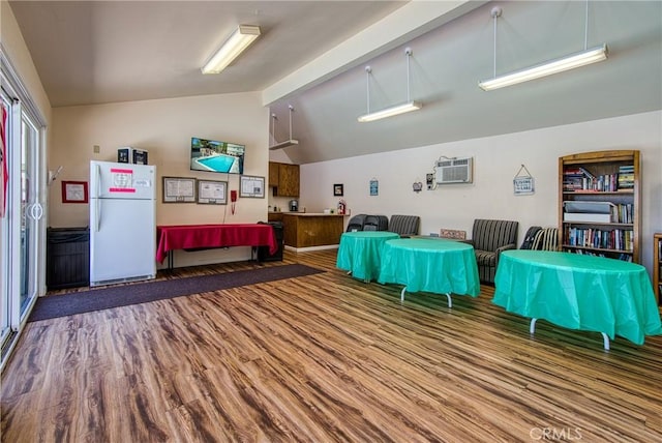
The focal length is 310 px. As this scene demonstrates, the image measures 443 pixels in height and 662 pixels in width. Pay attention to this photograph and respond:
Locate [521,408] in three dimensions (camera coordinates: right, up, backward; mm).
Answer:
(1127, -1103, -1840)

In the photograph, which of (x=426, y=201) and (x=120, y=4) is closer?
(x=120, y=4)

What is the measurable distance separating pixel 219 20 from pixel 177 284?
11.3ft

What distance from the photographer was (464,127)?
18.3ft

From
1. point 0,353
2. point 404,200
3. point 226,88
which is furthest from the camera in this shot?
point 404,200

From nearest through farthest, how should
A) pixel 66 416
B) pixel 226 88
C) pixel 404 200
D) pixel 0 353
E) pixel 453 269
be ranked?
pixel 66 416 < pixel 0 353 < pixel 453 269 < pixel 226 88 < pixel 404 200

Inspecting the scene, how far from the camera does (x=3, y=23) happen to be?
2113mm

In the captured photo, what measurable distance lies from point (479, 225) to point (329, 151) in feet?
14.3

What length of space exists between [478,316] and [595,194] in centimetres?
259

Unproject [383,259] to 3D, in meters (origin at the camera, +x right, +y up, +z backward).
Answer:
(0.70, -0.51, -4.19)

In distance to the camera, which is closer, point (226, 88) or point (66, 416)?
point (66, 416)

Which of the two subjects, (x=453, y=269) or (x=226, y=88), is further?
(x=226, y=88)

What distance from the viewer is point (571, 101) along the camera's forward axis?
4309 millimetres

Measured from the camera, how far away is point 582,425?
67.0 inches

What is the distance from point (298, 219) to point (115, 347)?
16.7 feet

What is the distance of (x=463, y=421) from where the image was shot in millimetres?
1727

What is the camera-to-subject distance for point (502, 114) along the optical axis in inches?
196

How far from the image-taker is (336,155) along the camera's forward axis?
330 inches

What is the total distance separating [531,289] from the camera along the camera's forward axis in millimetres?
2756

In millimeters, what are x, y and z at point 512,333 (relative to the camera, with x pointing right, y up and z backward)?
(1695, -1048, -2908)

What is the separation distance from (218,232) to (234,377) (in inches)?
139

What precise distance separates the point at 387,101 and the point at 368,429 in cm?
531

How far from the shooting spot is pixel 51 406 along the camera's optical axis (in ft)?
5.95
